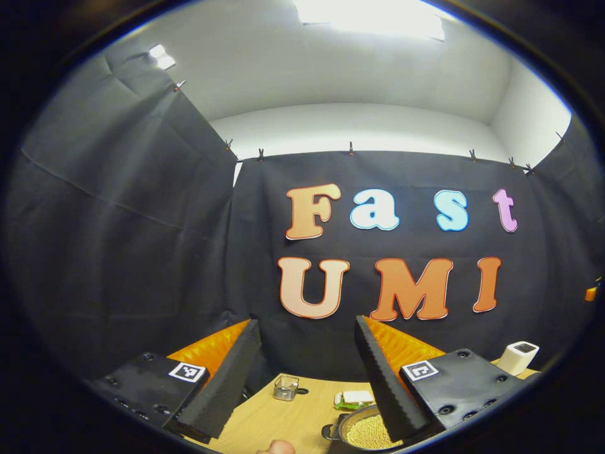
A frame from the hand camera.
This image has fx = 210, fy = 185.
- Is the camera more than 1300 millimeters away from the spot at 205,224? (Y/N)
- N
- What depth would a depth sensor at the camera report for the spot at 319,350? Roughly is fine.
- Maybe 739 millimeters.
- Between the spot at 319,350 and the spot at 276,265, how far is it? Roughly is fine.
- Straight line: 505 millimeters.
- I want to know how far the spot at 217,235 is from the camera. Roughly is fine.
- The camera is 940 millimeters from the spot at 217,235.
- is the spot at 382,238 behind the spot at 247,84 depth-wise
(Y/N)
- N
